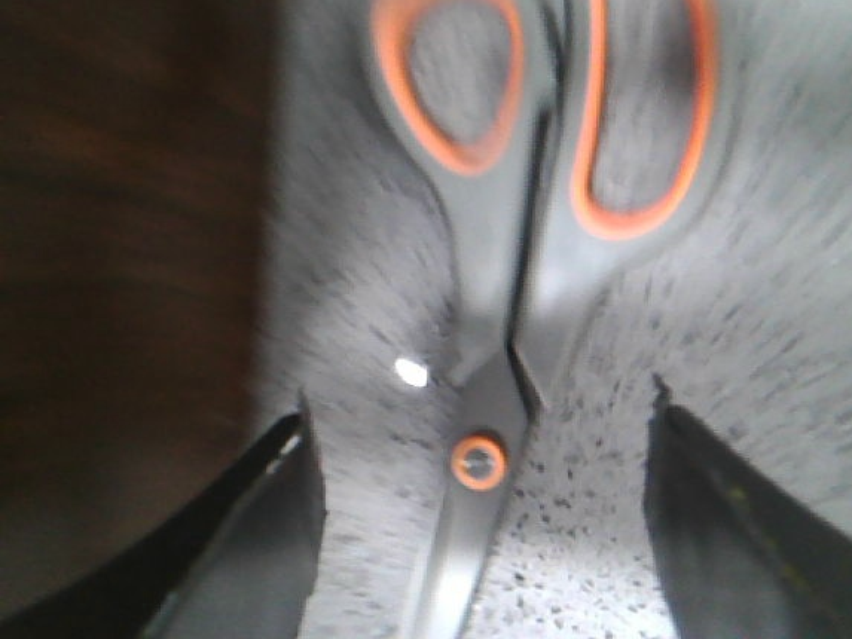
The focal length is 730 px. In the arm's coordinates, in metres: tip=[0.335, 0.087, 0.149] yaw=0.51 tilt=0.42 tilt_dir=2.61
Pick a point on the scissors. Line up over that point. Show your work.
Scissors: pixel (497, 296)
Where the gripper would land: (525, 413)
Offset right in the picture ~ -0.006 m
Offset up in the picture ~ 0.025 m
Picture right, in the arm's axes = (cos(yaw), sin(yaw)) = (cos(0.51), sin(0.51)) = (0.873, 0.488)
Picture up, in the arm's axes = (-sin(yaw), cos(yaw)) = (-0.488, 0.873)
Move = offset right * picture right + offset up * picture up = -0.006 * (0.873, 0.488) + 0.025 * (-0.488, 0.873) = (-0.017, 0.019) m
Goal = tip + move = (0.335, 0.087) + (-0.017, 0.019) = (0.318, 0.106) m
Distance to move = sqrt((-0.017)**2 + 0.019**2) = 0.025 m
Lined up to begin with (within 0.02 m)? 0.025 >= 0.02, so no
